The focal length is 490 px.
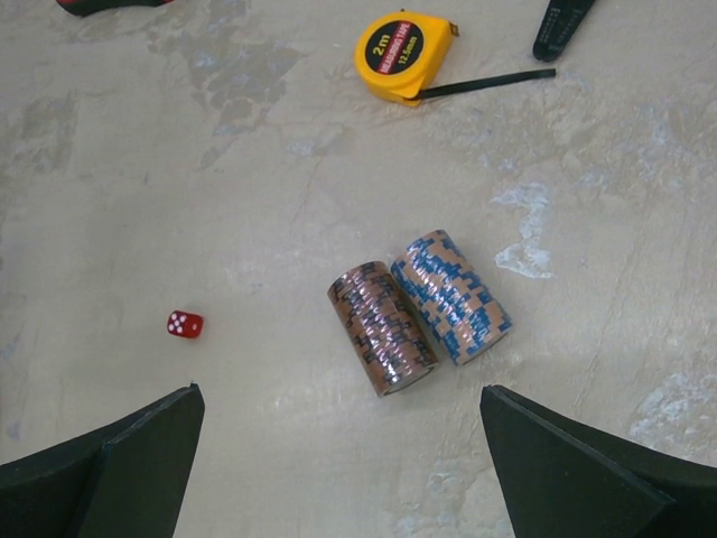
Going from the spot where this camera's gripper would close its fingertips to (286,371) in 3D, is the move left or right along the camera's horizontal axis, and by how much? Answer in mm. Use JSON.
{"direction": "left", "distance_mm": 43}

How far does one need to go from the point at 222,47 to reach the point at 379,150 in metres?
0.176

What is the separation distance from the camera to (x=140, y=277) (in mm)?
377

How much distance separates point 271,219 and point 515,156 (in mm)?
169

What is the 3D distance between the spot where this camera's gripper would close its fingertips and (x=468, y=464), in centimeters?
16.2

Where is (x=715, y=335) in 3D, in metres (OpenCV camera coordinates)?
(0.181, 0.034, 0.248)

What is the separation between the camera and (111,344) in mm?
374

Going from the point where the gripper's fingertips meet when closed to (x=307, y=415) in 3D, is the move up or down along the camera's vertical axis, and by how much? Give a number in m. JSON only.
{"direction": "down", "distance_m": 0.056}

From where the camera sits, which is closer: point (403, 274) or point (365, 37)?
point (403, 274)

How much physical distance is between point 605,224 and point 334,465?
0.214m

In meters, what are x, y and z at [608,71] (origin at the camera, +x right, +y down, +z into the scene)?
(0.150, -0.118, 0.293)

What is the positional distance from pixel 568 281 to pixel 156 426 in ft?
0.778

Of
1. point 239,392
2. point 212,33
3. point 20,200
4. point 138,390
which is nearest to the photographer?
point 239,392

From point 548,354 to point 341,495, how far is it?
0.149m

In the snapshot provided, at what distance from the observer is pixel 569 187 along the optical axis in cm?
28.7

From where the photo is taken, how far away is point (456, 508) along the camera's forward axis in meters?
0.271

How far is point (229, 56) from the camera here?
39.5 centimetres

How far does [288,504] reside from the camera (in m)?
0.302

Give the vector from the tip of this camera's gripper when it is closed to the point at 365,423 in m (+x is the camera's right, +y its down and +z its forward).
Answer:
(0.009, 0.057, 0.151)

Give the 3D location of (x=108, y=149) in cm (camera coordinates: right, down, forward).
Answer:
(-21.9, -10.4, 41.9)

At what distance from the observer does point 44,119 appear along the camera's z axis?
45.6 centimetres

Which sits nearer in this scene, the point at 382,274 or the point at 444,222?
the point at 382,274

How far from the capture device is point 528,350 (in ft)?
0.904

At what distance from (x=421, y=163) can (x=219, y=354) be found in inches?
7.55

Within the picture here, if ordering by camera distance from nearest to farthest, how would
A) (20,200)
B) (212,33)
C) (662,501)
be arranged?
1. (662,501)
2. (212,33)
3. (20,200)

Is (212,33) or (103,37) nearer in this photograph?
(212,33)

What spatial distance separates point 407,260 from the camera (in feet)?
0.885
